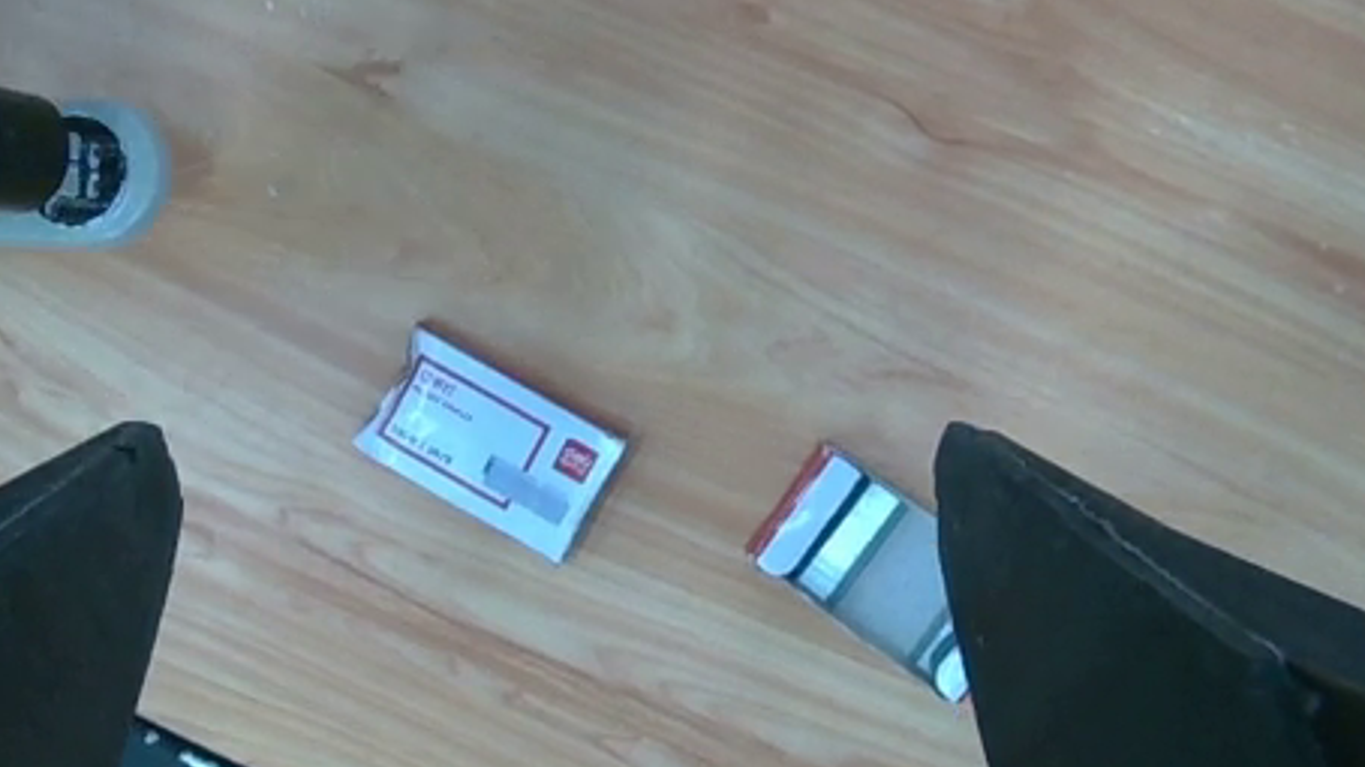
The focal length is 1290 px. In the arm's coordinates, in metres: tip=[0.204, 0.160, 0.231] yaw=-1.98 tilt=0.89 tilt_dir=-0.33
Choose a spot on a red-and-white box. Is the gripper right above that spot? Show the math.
Red-and-white box: at (518, 458)
Spot straight below the gripper: (624, 364)
Gap right in the image: about -0.028 m
Gap up in the image: about -0.025 m
Image right, in the arm's axes = (cos(yaw), sin(yaw)) = (cos(-1.98), sin(-1.98)) = (-0.398, -0.917)
Image up, in the arm's axes = (-sin(yaw), cos(yaw)) = (0.917, -0.398)
Move = gap right * image right + gap up * image up = -0.028 * (-0.398, -0.917) + (-0.025) * (0.917, -0.398) = (-0.012, 0.036) m
New position = tip + move = (0.204, 0.160) + (-0.012, 0.036) = (0.192, 0.196) m
Length of the move = sqrt((-0.012)^2 + 0.036^2) = 0.038 m
Lined up (within 0.02 m)? 0.038 >= 0.02, so no
